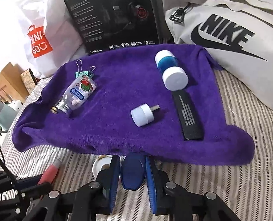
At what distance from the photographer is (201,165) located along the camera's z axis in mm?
124

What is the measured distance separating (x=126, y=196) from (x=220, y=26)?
0.892ft

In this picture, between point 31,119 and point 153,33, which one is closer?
point 31,119

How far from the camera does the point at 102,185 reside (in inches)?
2.90

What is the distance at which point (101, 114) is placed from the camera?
0.199 meters

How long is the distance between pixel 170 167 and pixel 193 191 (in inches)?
1.47

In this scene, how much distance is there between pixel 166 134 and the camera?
15.4 cm

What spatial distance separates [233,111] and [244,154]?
0.074 m

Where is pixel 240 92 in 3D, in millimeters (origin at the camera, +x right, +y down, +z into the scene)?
(172, -36, 173)

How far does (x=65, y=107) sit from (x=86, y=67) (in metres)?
0.140

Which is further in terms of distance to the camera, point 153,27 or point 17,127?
point 153,27

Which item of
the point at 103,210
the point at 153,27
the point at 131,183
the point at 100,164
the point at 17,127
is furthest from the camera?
the point at 153,27

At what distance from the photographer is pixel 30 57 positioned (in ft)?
1.022

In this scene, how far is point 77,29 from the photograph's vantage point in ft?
0.981

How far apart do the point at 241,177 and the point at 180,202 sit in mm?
107

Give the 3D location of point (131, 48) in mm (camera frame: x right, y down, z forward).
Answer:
(-9, -129, 256)

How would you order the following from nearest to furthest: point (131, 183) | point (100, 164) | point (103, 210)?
point (103, 210) < point (131, 183) < point (100, 164)

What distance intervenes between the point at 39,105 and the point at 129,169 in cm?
24.2

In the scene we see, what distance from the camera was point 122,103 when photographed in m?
0.204

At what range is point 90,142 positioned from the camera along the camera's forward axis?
0.441ft

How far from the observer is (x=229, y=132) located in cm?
10.0

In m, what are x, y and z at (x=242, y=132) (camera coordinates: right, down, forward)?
(0.105, 0.018, 0.100)

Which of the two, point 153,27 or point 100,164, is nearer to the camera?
point 100,164
